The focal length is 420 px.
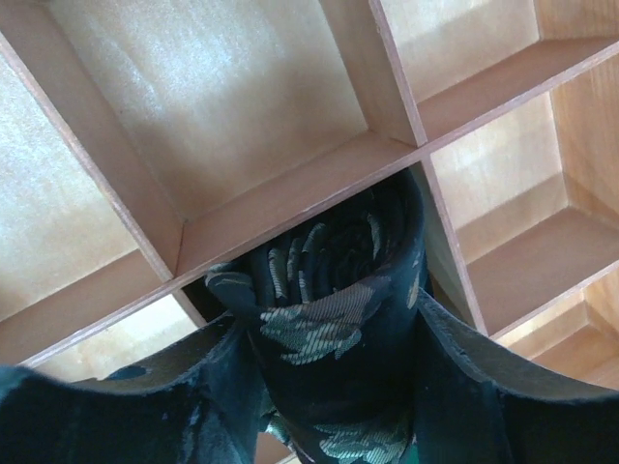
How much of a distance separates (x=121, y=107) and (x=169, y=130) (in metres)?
0.017

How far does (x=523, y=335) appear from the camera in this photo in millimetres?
228

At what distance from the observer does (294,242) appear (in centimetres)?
12.7

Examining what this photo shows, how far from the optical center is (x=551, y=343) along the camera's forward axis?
0.235 metres

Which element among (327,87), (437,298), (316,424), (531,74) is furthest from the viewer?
(437,298)

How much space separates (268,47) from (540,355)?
0.221 metres

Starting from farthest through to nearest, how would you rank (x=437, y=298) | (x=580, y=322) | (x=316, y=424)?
1. (x=580, y=322)
2. (x=437, y=298)
3. (x=316, y=424)

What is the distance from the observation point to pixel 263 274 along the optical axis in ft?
0.403

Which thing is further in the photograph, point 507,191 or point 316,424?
point 507,191

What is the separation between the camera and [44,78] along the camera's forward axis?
0.348 feet

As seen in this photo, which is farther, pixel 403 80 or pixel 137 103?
pixel 137 103

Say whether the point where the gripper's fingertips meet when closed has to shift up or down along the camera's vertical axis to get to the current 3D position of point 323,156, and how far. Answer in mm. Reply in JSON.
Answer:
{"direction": "up", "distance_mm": 48}

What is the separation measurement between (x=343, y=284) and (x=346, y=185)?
0.099 feet

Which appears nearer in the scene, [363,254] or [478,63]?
[363,254]

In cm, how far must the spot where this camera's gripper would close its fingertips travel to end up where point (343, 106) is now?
6.9

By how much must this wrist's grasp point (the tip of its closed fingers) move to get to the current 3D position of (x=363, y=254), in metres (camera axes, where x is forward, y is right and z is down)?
(-0.025, 0.006, -0.012)

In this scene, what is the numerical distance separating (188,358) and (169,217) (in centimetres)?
8.0

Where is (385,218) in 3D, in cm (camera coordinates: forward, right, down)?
(12.7, 2.3, -0.4)

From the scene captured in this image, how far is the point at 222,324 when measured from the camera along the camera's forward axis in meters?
0.101

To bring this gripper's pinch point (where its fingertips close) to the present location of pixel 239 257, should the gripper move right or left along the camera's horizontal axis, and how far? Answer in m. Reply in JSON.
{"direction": "left", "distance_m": 0.031}

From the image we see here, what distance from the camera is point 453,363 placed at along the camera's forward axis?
79mm

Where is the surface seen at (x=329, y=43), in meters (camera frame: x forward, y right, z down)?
(0.153, 0.007, -0.069)

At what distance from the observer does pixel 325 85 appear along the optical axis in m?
0.158

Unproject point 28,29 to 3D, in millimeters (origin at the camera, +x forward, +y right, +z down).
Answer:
(111, -71, -51)

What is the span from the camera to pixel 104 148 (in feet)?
0.400

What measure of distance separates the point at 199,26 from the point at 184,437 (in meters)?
0.129

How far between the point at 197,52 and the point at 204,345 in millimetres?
104
